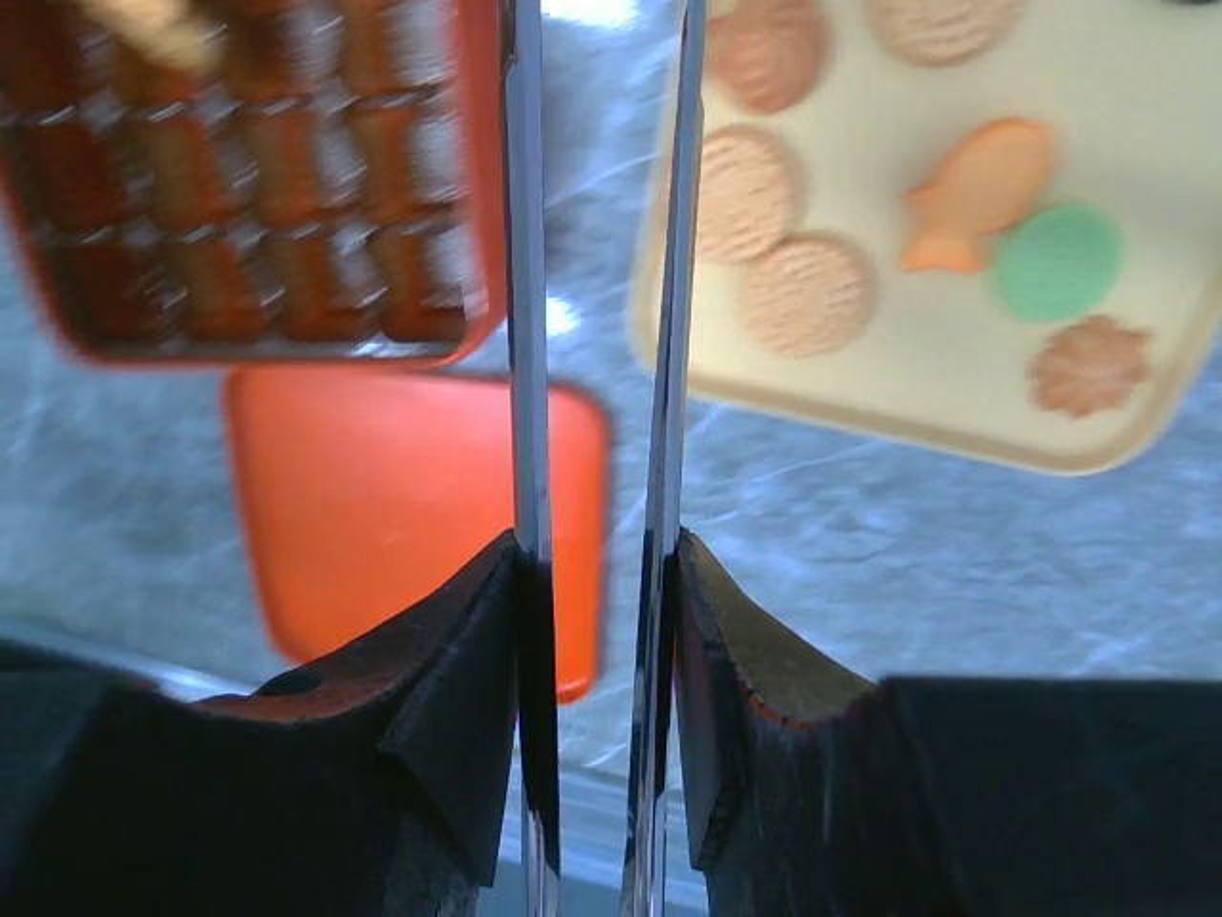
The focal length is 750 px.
Q: Could you tell me whether the fish at (986, 186) would fit into a gap 2 cm wide?
Options: Yes | No
A: No
Q: I need the actual distance from the fish at (986, 186) to the pale yellow tray at (1121, 75), not the on-screen one.
Options: 4 cm | 6 cm
A: 6 cm
